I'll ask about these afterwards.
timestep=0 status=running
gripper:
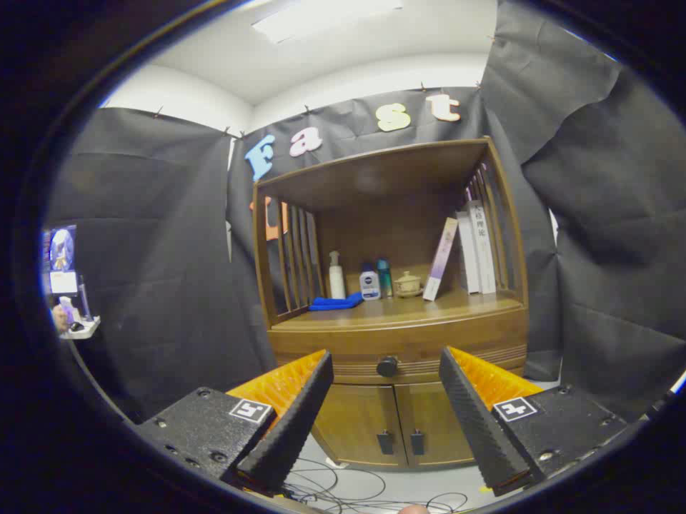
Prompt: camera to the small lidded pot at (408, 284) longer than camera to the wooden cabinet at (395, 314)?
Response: Yes.

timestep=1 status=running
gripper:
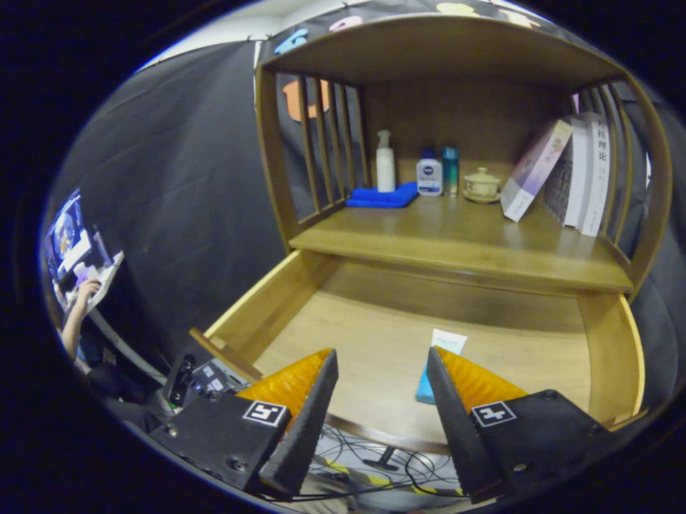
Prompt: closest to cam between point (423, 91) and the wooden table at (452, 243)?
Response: wooden table at (452, 243)

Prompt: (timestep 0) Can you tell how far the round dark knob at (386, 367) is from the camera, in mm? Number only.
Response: 346

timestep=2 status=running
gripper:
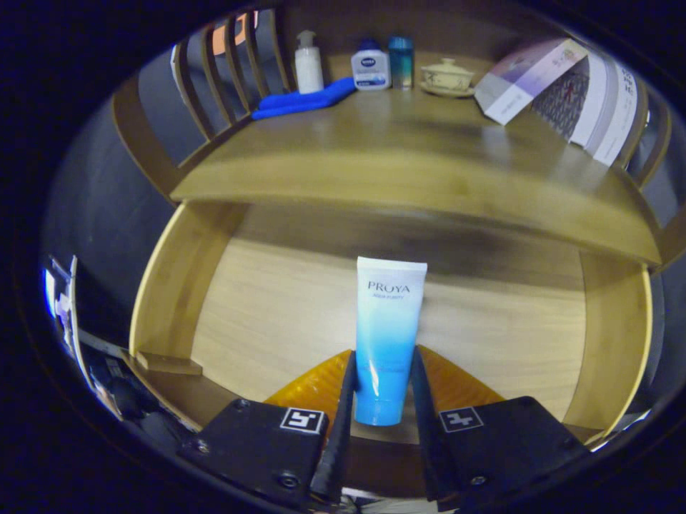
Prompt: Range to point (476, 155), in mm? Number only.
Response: 143

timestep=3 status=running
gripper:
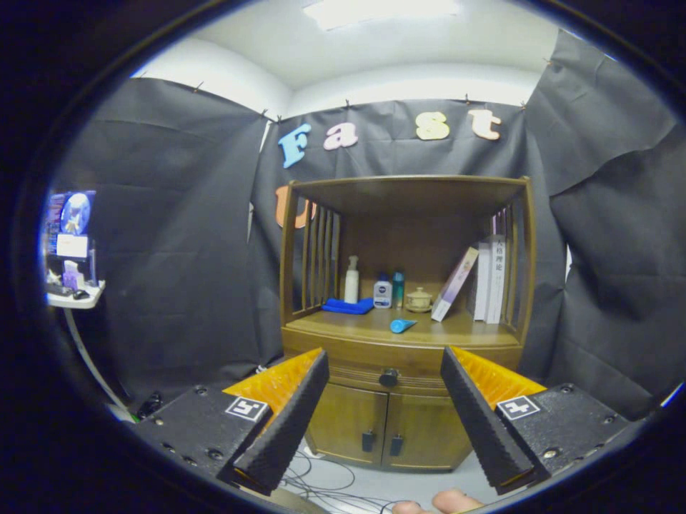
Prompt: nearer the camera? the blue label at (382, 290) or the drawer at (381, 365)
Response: drawer

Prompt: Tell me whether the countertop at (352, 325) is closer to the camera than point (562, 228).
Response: Yes.

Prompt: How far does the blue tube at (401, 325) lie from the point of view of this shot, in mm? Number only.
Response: 553

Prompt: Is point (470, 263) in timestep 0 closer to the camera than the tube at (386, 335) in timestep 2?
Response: No.

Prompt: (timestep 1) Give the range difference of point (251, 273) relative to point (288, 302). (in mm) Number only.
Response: 909

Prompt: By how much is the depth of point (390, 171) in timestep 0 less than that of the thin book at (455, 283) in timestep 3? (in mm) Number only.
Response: 95

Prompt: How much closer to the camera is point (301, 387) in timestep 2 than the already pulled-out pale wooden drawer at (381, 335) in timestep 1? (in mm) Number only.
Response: 220

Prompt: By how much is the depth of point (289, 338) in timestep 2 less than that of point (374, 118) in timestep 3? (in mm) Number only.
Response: 985

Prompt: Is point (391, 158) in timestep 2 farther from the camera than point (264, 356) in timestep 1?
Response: No.

